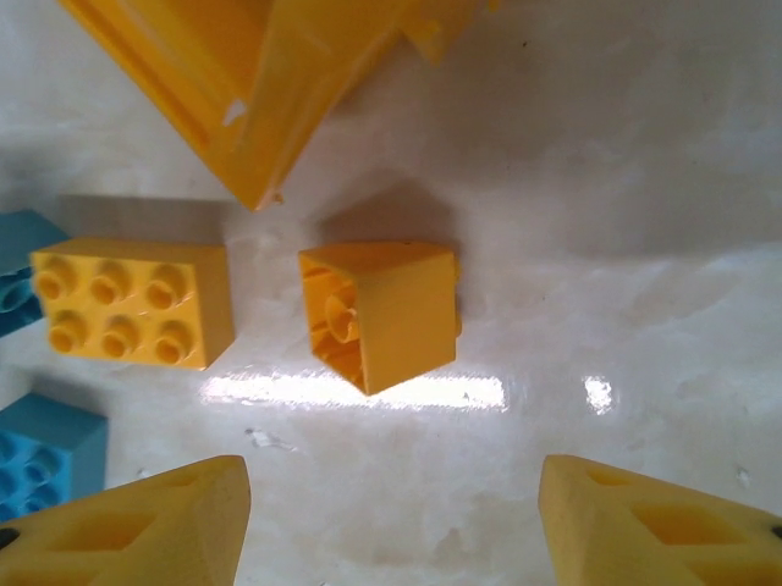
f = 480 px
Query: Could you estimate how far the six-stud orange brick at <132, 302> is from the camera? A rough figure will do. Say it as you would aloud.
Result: one hundred thirty millimetres
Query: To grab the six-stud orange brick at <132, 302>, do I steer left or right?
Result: left
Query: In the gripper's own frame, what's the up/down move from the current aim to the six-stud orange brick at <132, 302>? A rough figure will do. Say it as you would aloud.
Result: up: fifteen millimetres
